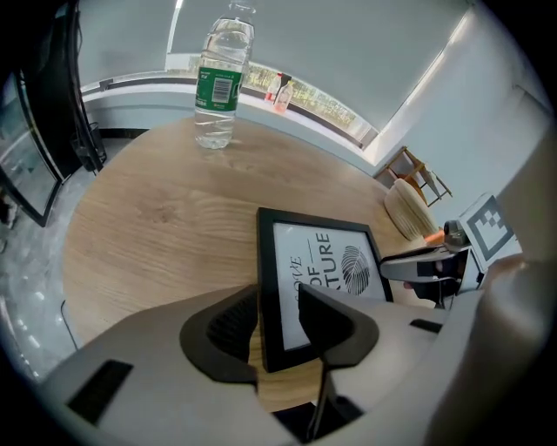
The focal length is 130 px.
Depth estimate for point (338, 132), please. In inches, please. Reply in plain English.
Point (338, 132) lies at roughly 45 inches from the camera.

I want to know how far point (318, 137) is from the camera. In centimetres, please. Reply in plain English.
Looking through the camera, point (318, 137) is about 89 centimetres away.

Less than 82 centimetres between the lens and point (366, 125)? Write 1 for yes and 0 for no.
0

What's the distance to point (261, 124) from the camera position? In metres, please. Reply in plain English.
From the viewpoint of this photo, point (261, 124) is 0.81 metres away.

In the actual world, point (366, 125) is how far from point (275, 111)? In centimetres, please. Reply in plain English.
Straight-line distance, point (366, 125) to point (275, 111): 111 centimetres.

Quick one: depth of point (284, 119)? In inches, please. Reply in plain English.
Point (284, 119) has a depth from the camera of 31 inches.

